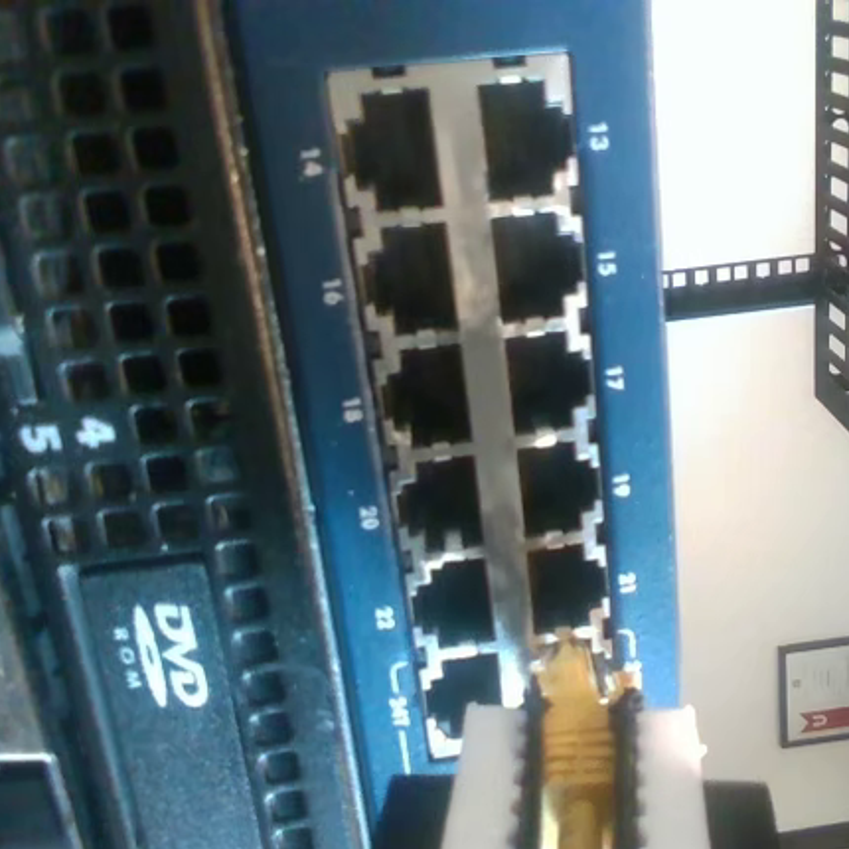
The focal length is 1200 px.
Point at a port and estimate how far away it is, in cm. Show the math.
Position in the image: (526, 127)
Opposite edges: (521, 81), (533, 194)
Size in the image = √((533 - 521)² + (194 - 81)²) = 114 px
Real size ≈ 1.2 cm
Depth = focal length × real size / size in the image = 1200 × 1.2 / 114 = 12.6 cm
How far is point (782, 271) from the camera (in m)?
0.96
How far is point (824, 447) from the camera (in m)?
4.34
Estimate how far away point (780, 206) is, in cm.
299.8
